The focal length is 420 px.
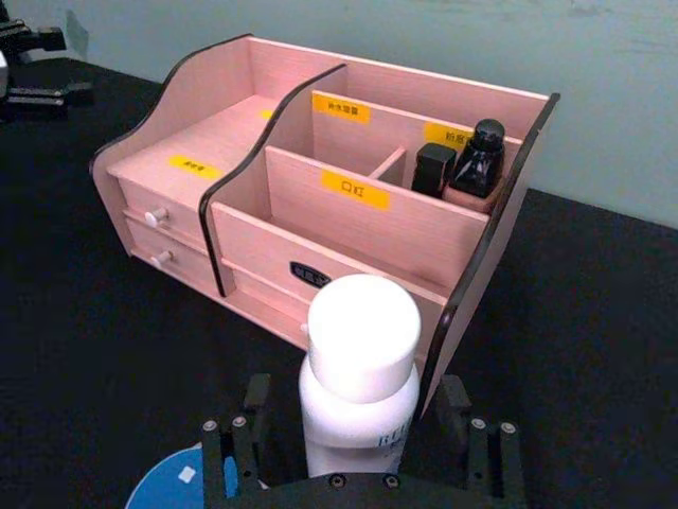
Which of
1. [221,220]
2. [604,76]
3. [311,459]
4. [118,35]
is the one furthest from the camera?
[118,35]

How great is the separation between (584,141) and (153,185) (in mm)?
387

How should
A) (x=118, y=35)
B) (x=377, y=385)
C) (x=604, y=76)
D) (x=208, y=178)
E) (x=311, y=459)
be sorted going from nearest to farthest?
(x=377, y=385)
(x=311, y=459)
(x=208, y=178)
(x=604, y=76)
(x=118, y=35)

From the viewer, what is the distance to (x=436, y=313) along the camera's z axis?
0.21m

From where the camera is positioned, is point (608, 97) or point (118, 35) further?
point (118, 35)

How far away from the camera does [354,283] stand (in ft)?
0.45

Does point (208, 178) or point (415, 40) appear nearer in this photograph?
point (208, 178)

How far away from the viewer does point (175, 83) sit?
33.7 cm

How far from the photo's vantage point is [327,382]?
13.2 cm

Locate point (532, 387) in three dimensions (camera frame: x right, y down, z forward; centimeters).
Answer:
(12.7, 8.6, 26.8)

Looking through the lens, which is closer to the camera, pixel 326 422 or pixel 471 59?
pixel 326 422

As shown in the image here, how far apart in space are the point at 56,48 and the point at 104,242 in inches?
7.05

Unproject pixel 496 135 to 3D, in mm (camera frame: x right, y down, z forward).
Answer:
(88, -66, 229)

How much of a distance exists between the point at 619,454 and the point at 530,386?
0.06m

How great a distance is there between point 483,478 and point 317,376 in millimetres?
57

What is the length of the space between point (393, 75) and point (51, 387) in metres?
0.33

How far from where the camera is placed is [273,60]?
0.38 metres

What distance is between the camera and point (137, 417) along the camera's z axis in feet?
0.83

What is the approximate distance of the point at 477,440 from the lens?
129 mm

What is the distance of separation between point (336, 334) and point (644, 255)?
0.36 metres

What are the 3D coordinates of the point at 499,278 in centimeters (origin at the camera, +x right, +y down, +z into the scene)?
(13.4, 1.9, 34.3)

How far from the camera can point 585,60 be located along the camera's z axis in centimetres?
36.0

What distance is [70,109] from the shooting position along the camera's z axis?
1.951ft
